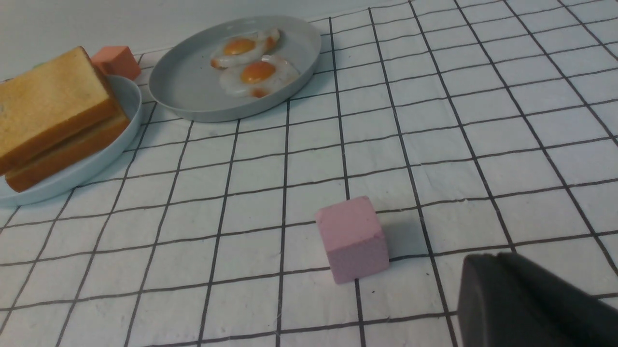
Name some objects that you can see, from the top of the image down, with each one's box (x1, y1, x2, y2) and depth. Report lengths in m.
1. gray plate: [149, 16, 321, 122]; 0.475 m
2. fried egg: [211, 28, 280, 69]; 0.484 m
3. orange block: [91, 46, 141, 80]; 0.496 m
4. toasted bread slice: [0, 47, 122, 175]; 0.410 m
5. fried egg: [219, 55, 299, 98]; 0.443 m
6. light blue plate: [0, 76, 142, 207]; 0.466 m
7. toasted bread slice: [5, 113, 130, 192]; 0.407 m
8. pink cube: [315, 196, 389, 284]; 0.247 m

